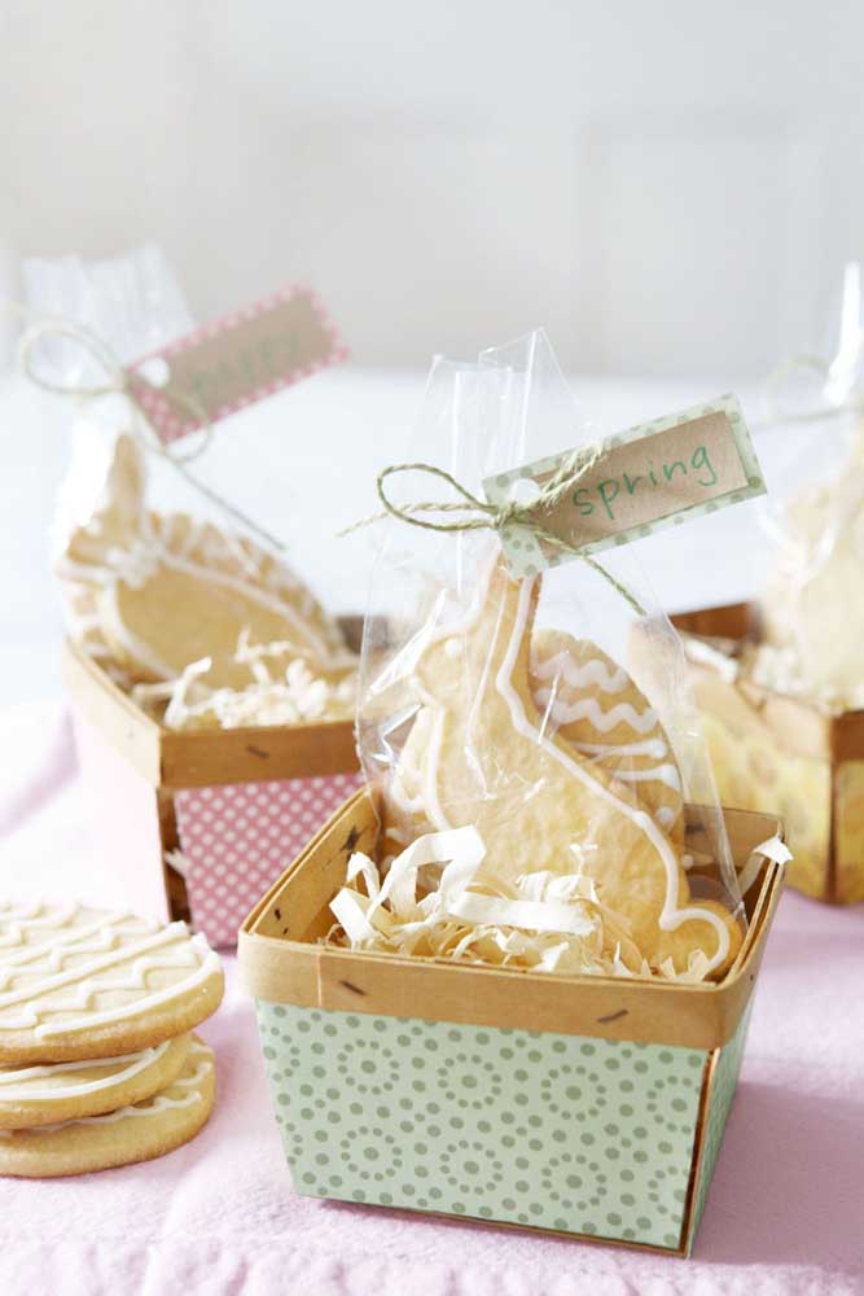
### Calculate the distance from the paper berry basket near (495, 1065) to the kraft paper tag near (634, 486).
Straight line: 0.127 m.

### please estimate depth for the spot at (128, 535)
Approximately 0.680 m.

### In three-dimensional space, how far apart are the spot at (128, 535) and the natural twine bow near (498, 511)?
Around 0.198 m.

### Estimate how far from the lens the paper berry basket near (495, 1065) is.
It's roughly 0.471 m from the lens.

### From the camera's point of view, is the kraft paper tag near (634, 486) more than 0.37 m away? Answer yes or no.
yes

